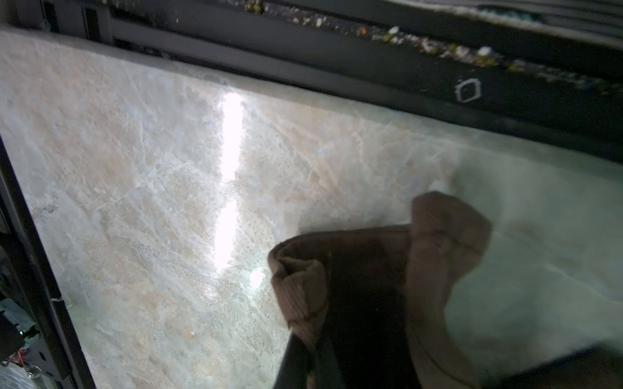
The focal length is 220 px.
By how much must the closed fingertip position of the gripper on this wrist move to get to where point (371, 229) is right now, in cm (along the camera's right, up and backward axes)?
(3.6, 3.5, -2.6)

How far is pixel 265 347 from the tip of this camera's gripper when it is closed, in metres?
0.111

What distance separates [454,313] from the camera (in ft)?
0.428

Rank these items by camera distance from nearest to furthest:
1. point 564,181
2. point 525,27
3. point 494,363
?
point 564,181
point 525,27
point 494,363

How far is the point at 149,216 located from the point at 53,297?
0.592 ft

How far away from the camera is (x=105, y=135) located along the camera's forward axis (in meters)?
0.134

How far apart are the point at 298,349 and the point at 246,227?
0.080m

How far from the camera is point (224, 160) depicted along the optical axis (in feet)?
0.407

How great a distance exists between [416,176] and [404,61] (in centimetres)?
7.4

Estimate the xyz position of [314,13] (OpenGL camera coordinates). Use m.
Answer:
(0.005, 0.108, -0.136)

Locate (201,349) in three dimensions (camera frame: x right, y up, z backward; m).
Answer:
(-0.097, -0.128, -0.199)

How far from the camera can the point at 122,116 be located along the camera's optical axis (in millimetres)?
127

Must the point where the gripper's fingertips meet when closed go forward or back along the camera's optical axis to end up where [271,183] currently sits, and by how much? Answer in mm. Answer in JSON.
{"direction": "forward", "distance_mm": 29}

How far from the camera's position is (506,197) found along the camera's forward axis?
0.102m

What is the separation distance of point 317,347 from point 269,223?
0.074 meters

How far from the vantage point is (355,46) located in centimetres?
13.5

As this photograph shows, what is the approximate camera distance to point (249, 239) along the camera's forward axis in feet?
0.464

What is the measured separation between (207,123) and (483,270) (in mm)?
166

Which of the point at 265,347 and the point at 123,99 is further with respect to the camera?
the point at 265,347

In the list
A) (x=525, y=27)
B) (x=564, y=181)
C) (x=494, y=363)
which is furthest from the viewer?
(x=494, y=363)

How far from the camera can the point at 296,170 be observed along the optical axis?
0.118 metres

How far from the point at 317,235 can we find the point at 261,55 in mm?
98

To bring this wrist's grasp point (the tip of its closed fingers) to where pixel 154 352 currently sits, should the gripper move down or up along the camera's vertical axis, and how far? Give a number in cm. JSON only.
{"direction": "down", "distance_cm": 9.3}

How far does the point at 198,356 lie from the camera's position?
0.204 metres

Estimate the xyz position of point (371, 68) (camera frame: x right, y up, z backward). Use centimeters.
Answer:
(4.0, 7.6, -13.6)
